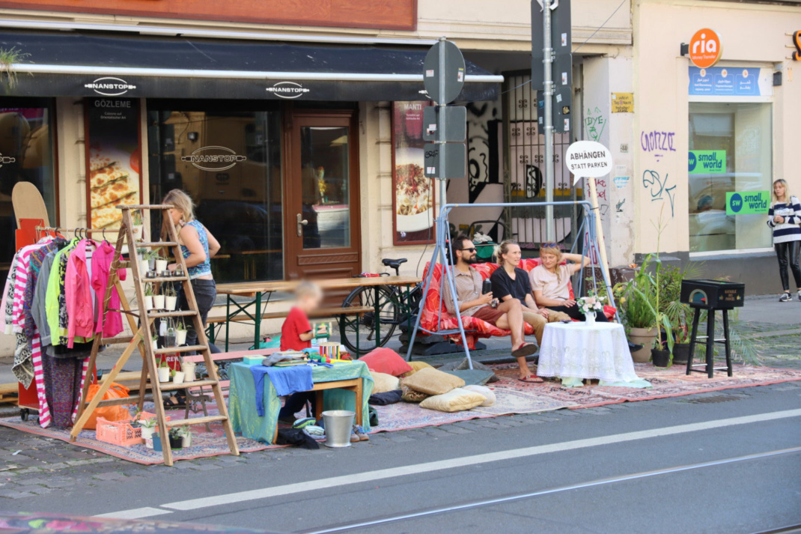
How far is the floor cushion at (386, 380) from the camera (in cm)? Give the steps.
Edge pixels: (373, 380), (399, 380)
Actual span ≈ 24.8 cm
Span in the image = 399 − 373 = 26 px
Focal length ≈ 1760 px
Distance from the camera = focal length × actual span / span in the image = 1760 × 24.8 / 26 = 1678.8 cm
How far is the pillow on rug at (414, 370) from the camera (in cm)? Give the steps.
Edge pixels: (398, 376), (431, 365)
Actual span ≈ 35.7 cm
Span in the image = √((431 − 398)² + (376 − 365)²) = 35 px
Distance from the camera = focal length × actual span / span in the image = 1760 × 35.7 / 35 = 1795.2 cm
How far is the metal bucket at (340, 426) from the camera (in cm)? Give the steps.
Edge pixels: (338, 410), (338, 447)
Actual span ≈ 27.9 cm
Span in the image = 447 − 410 = 37 px
Distance from the camera = focal length × actual span / span in the image = 1760 × 27.9 / 37 = 1327.1 cm
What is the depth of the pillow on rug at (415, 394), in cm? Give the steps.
Edge pixels: (400, 383), (427, 397)
Actual span ≈ 27.4 cm
Span in the image = √((427 − 400)² + (397 − 383)²) = 30 px
Distance from the camera = focal length × actual span / span in the image = 1760 × 27.4 / 30 = 1607.5 cm
